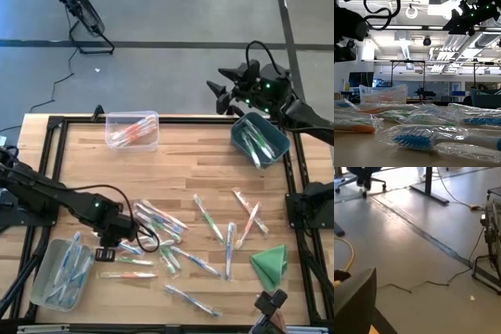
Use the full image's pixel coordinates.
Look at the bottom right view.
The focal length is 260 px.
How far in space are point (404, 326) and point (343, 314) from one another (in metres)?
1.581

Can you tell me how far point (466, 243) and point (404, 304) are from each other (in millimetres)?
971

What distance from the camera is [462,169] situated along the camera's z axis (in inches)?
176.68

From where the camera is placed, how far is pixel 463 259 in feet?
7.225

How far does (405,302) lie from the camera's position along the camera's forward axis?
1.765 meters

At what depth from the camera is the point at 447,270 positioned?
6.788ft

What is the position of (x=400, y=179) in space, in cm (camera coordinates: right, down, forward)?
(-24.6, -105.2, 375.1)

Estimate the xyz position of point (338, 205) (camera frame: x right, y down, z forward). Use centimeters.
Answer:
(-95.7, -54.9, 307.1)

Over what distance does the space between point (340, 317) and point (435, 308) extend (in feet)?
5.572

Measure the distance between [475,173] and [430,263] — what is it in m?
2.775

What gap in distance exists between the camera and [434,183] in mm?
3824

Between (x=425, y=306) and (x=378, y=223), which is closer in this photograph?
(x=425, y=306)

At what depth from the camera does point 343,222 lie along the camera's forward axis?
8.894 ft

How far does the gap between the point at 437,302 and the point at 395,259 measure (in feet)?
1.951

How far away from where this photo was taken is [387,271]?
2042 mm

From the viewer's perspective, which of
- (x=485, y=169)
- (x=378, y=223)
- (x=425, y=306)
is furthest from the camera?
(x=485, y=169)

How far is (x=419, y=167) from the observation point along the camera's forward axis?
4.337 metres

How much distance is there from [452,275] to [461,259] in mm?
255

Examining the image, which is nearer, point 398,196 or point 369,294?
point 369,294

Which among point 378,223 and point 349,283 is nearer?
point 349,283

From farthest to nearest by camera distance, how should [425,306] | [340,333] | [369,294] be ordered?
[425,306]
[369,294]
[340,333]

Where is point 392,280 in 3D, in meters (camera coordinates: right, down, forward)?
(-0.183, 0.222, 1.942)

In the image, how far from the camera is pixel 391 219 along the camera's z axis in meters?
2.792
